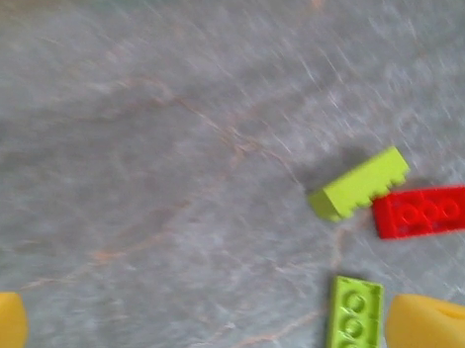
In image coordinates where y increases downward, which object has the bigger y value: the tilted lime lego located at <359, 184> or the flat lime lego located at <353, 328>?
the flat lime lego
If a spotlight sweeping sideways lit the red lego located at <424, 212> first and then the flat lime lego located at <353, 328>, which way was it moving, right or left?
left
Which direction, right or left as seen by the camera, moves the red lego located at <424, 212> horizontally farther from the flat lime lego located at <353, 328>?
right
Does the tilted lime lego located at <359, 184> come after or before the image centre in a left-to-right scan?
after
